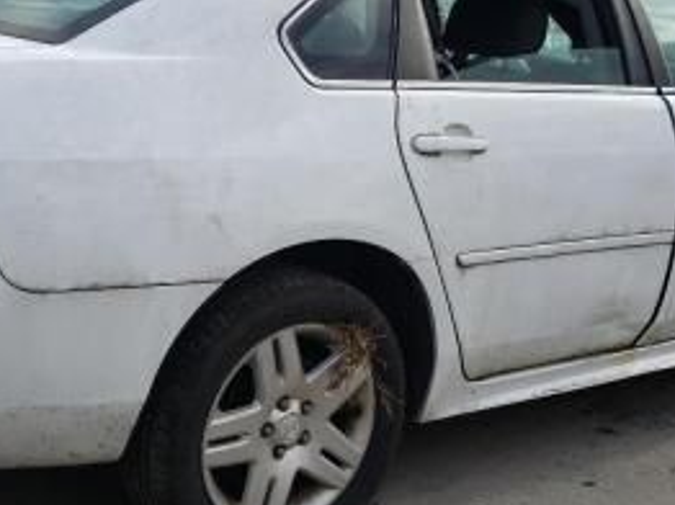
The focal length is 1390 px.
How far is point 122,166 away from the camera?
9.29ft

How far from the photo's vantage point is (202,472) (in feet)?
10.2

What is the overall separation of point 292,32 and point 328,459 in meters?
1.03

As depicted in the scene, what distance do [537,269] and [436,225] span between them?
15.6 inches

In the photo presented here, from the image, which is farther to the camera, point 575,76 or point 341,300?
point 575,76

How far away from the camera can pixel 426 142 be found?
3339 mm

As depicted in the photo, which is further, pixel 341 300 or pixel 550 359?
pixel 550 359

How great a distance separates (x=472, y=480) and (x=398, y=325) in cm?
70

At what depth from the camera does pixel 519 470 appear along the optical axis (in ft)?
13.3

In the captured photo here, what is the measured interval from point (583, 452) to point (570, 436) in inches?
4.8

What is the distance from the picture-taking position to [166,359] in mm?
3005

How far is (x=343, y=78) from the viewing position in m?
3.26

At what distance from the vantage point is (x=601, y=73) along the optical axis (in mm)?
3893

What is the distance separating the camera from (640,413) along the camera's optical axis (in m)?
4.59

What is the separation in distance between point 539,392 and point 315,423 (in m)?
0.77

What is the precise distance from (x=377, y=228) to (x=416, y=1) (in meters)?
0.63

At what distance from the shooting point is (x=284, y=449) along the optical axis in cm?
328

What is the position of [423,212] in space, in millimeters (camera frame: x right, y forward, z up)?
(206, 3330, 96)

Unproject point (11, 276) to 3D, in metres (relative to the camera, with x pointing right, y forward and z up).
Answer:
(-0.64, 2.73, -0.05)

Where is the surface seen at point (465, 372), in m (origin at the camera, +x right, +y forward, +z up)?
(0.33, 3.58, -0.31)
